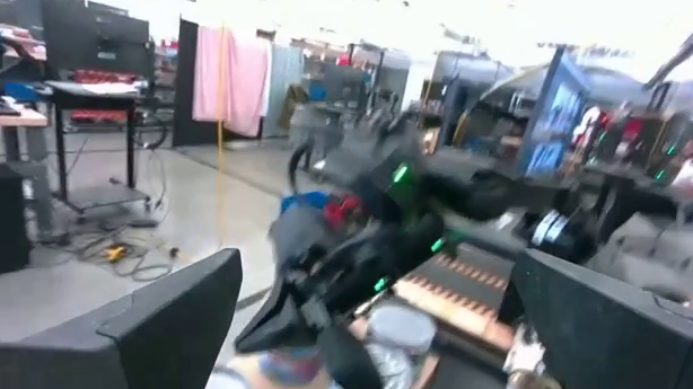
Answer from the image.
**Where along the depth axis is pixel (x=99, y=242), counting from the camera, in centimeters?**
244 centimeters.

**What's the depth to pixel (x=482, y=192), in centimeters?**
30 centimeters.

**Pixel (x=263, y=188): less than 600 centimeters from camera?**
Yep.

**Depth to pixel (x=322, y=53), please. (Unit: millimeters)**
5135 millimeters.

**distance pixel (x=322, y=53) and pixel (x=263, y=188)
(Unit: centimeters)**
227 centimeters.

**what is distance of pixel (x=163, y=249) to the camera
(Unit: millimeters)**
2507 millimeters.

